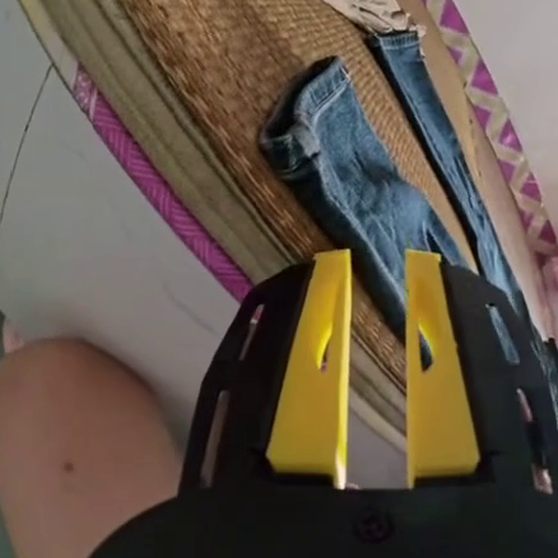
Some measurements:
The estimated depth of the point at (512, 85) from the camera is 6.8 feet.
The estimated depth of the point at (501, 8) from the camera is 5.7 feet.
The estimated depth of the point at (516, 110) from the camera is 7.2 feet.
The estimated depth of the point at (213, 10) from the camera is 0.9 feet.
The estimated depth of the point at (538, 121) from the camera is 7.1 feet.
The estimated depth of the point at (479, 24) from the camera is 6.2 feet.
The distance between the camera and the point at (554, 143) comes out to 7.2 feet.
